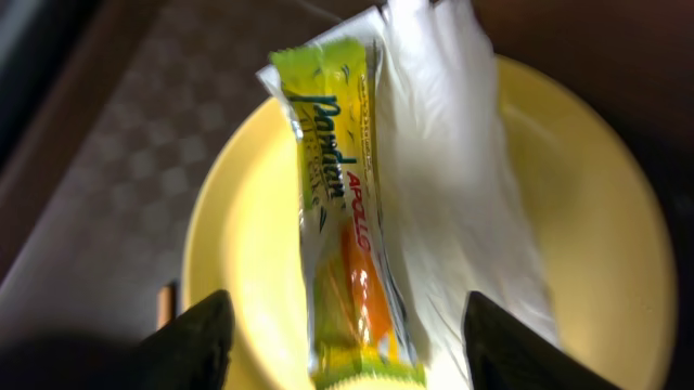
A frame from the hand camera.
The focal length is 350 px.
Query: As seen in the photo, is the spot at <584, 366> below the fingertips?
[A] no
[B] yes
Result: B
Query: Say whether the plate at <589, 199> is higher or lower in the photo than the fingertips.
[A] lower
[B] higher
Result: B
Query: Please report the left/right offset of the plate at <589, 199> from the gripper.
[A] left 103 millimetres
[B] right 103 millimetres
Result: B
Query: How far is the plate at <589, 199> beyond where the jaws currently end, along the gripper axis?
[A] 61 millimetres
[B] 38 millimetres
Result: A
